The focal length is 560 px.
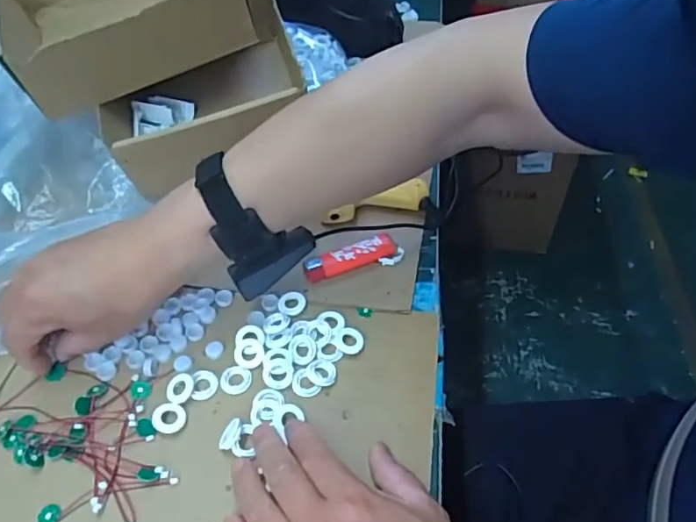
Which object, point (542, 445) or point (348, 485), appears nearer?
point (348, 485)

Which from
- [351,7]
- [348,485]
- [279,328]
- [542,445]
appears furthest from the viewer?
[351,7]

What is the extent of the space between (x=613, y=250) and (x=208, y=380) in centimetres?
124.4

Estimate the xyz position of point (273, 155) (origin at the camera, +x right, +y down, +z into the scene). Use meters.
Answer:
(-0.050, -0.071, 0.373)

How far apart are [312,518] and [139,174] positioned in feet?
1.071

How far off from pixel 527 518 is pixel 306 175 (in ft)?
1.202

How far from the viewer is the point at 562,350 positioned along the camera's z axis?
1250 millimetres

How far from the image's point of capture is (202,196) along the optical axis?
0.378 m

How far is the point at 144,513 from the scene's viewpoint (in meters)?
0.365

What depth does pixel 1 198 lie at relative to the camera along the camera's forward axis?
519 millimetres

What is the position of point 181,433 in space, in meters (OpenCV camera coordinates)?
(-0.119, 0.123, 0.398)

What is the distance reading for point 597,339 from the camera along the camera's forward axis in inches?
49.89

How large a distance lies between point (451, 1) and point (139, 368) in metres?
1.280

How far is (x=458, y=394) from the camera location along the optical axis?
115.8 centimetres

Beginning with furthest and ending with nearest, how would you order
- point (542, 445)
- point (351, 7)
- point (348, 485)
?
1. point (351, 7)
2. point (542, 445)
3. point (348, 485)

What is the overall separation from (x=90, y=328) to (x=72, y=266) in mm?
47

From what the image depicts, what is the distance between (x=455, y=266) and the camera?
1.396 metres

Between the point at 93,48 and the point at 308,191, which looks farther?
the point at 93,48

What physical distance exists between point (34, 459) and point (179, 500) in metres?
0.109

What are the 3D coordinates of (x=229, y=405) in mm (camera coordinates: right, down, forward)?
(-88, 107, 414)

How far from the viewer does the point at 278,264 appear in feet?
1.411

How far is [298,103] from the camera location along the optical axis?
15.05 inches

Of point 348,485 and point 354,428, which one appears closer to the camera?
point 348,485
